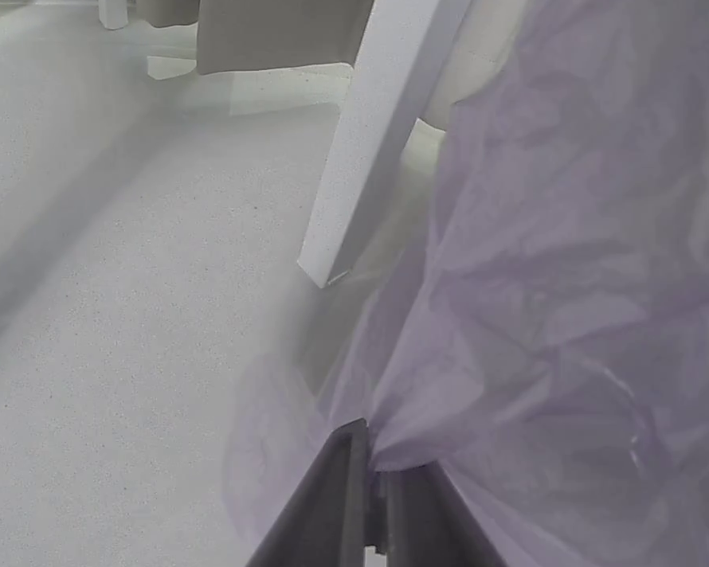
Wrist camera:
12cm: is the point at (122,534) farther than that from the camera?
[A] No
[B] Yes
B
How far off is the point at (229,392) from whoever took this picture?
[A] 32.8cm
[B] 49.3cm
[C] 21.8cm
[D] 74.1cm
C
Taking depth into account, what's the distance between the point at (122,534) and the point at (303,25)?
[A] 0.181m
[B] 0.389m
B
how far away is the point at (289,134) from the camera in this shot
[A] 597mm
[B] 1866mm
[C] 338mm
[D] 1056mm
C
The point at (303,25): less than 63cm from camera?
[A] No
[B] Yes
B
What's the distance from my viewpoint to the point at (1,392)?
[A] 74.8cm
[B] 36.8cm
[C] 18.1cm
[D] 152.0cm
C
